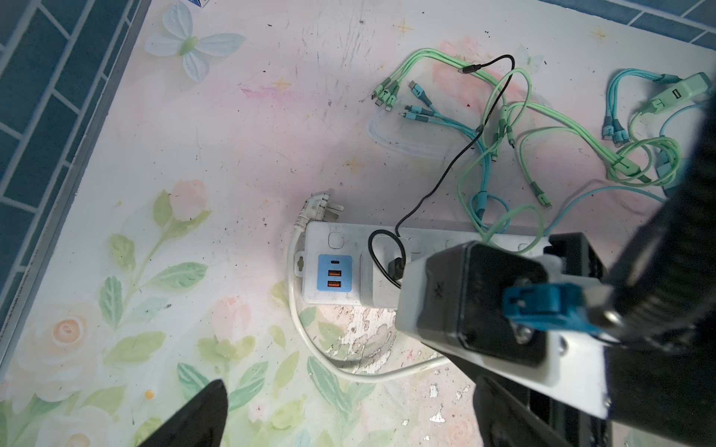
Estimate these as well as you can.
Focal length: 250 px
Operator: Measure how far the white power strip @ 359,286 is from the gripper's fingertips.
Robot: approx 0.158 m
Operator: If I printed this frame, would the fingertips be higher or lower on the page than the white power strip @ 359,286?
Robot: lower
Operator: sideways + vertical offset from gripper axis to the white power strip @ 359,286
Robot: right: 0.013 m; down: 0.060 m
